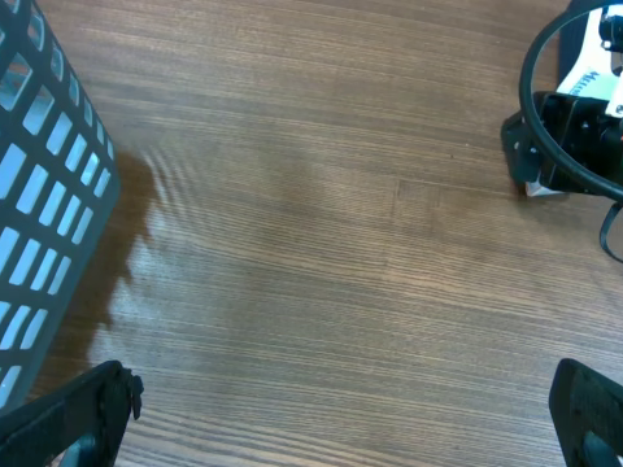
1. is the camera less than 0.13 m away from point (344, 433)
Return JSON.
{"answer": false}
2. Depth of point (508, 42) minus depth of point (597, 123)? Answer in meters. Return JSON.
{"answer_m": 0.158}
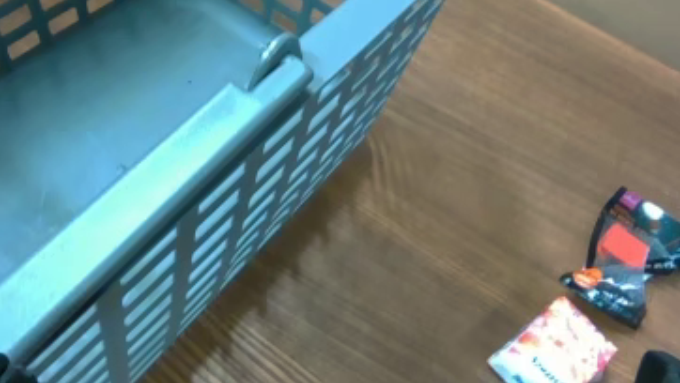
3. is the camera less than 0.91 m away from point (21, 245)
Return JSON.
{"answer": true}
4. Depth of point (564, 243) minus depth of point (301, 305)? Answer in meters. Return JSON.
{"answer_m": 0.076}
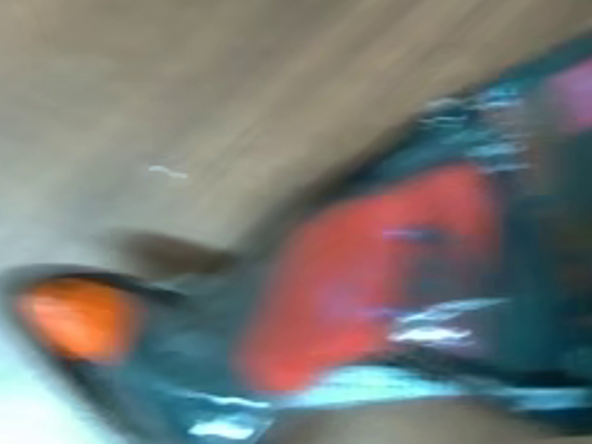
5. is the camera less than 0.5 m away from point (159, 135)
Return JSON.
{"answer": true}
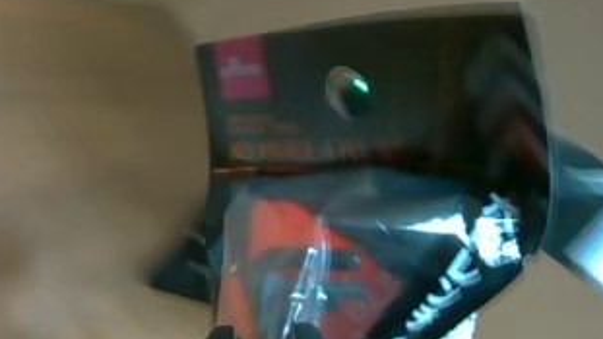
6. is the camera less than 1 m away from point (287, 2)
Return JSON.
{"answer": true}
